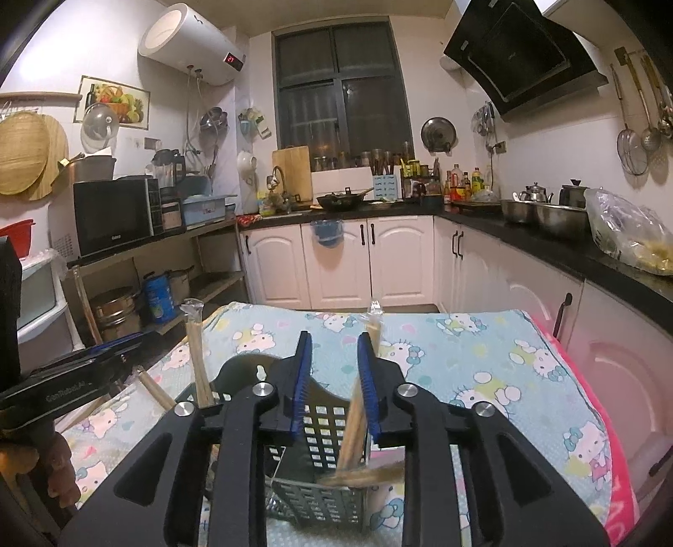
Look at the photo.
Taking depth into account, the holder at pixel [324, 455] and pixel [227, 151] are 80.8 inches apart.
Taking depth into account, pixel [515, 399] and pixel [136, 216] are 49.1 inches apart.
Taking depth into account, pixel [434, 262] and pixel [450, 163] are 35.5 inches apart.
Taking depth into account, pixel [242, 372] and pixel [441, 277] are 54.9 inches apart.
The picture puts pixel [136, 216] at a depth of 31.4 inches.
The holder at pixel [324, 455] is at a depth of 8.0 inches.
Comparing pixel [227, 151] and pixel [242, 372], the more distant object is pixel [227, 151].
